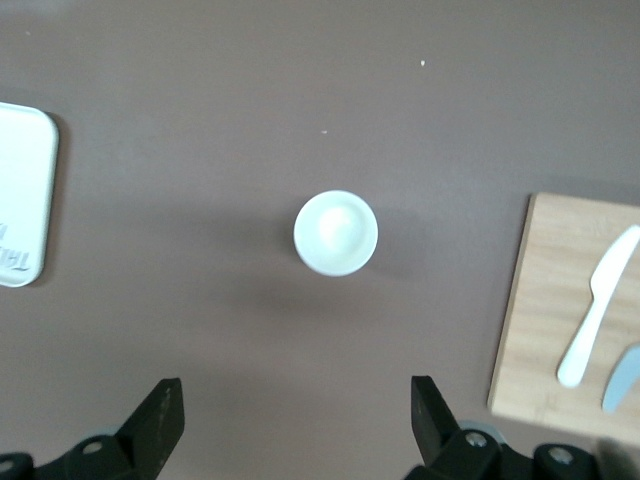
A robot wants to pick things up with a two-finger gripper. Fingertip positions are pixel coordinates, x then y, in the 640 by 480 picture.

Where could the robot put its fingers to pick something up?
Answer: [[320, 190], [357, 273]]

